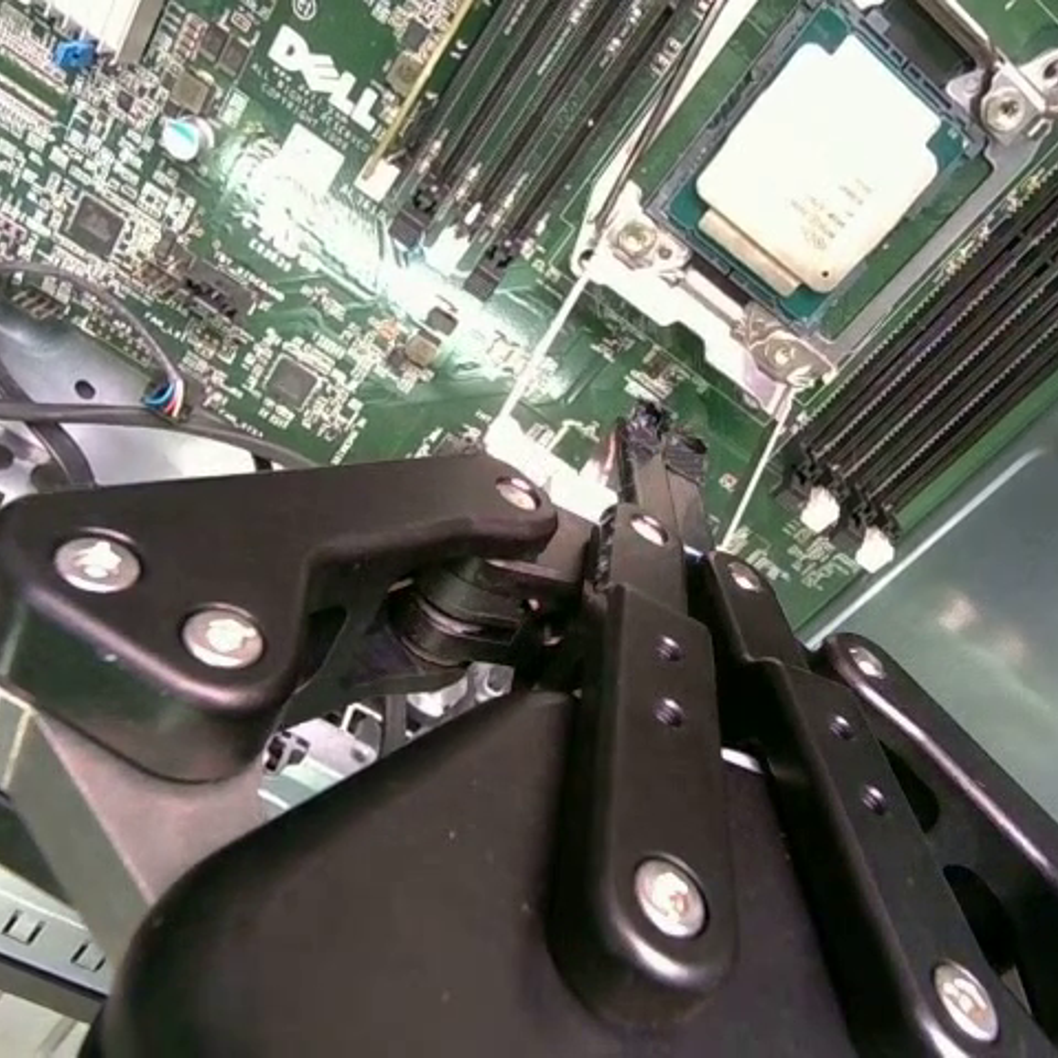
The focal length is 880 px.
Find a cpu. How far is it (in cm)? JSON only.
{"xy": [836, 166], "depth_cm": 19.2}
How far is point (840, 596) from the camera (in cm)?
26.0
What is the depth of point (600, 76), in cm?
19.0
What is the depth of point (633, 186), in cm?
20.1
